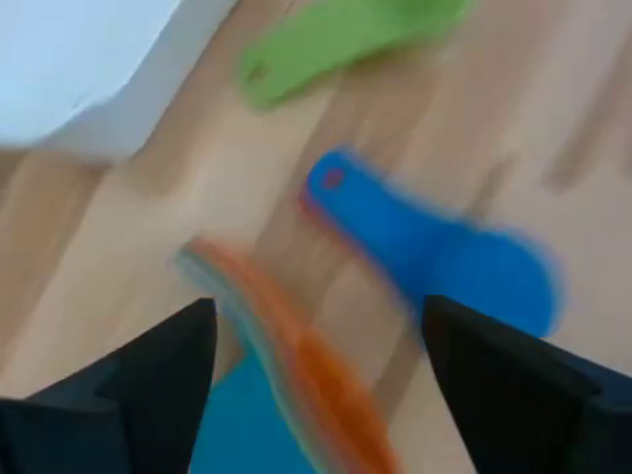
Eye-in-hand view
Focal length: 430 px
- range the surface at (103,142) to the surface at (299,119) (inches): 3.9
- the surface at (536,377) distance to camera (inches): 2.7
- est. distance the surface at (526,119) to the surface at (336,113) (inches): 4.1
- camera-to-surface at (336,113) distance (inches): 9.1
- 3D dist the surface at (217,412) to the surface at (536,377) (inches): 6.8
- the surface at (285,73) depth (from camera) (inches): 8.5
